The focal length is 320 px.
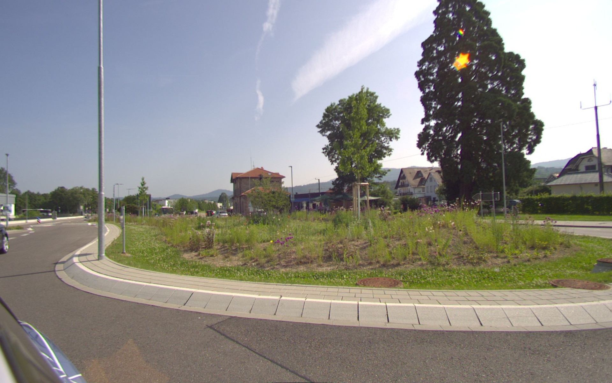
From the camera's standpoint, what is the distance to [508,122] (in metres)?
34.5

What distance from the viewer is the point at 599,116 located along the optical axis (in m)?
31.3

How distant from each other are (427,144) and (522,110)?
37.8 feet

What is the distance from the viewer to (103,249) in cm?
905

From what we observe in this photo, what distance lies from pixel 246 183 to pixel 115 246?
6133cm

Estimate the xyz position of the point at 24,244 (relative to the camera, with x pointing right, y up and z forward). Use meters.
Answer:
(-11.92, -2.25, 13.68)

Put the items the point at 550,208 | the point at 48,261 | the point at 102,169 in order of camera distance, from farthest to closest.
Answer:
the point at 550,208 → the point at 48,261 → the point at 102,169

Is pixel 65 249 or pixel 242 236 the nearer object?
pixel 242 236

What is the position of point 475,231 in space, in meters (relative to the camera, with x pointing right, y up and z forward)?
(5.14, -1.16, 9.36)

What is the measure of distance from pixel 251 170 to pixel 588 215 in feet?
197

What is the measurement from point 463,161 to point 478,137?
9.48ft

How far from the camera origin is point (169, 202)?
45.7 metres

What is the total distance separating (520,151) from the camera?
32834 millimetres

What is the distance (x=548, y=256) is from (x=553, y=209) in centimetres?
2929

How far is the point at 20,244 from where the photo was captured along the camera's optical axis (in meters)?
14.0

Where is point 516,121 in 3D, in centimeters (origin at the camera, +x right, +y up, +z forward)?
(2219, 687, 3274)

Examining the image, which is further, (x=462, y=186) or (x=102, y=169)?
(x=462, y=186)

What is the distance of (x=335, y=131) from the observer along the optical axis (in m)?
41.5

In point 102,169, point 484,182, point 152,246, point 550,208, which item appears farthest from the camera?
point 484,182

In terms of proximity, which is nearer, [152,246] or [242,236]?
[242,236]

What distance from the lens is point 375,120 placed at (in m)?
14.1

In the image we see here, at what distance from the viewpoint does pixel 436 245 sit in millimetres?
7649

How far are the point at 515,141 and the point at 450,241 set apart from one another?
35.6 meters
